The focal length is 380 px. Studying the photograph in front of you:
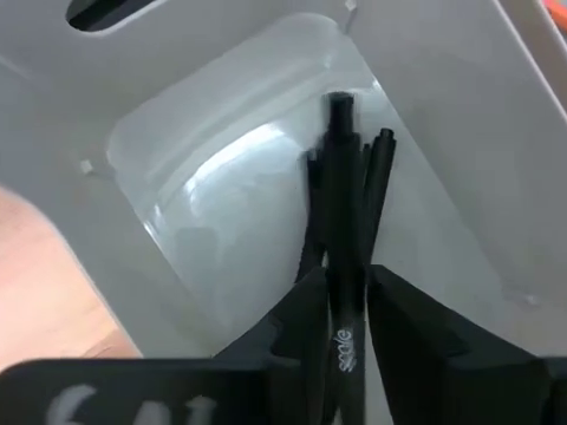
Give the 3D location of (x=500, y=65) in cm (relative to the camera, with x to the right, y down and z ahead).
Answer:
(6.3, -4.3, 10.6)

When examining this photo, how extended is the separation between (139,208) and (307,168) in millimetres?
77

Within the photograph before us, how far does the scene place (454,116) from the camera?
0.14m

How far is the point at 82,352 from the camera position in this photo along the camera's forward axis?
17.7cm

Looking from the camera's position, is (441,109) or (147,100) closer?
(441,109)

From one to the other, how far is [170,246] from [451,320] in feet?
0.44

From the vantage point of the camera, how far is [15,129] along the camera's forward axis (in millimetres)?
116

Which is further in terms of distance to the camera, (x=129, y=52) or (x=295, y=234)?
(x=295, y=234)

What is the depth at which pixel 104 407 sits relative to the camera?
38 mm

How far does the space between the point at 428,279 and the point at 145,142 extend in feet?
0.47

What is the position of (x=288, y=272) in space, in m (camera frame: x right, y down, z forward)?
(0.003, 0.027, 0.174)

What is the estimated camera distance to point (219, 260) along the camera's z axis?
175mm

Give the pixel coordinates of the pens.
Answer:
(336, 224)

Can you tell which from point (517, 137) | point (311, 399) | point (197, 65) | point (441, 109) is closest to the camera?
point (311, 399)

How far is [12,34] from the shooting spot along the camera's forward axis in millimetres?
107

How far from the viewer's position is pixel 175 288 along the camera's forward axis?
0.17 m

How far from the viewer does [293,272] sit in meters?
0.17

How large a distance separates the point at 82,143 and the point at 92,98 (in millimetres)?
19
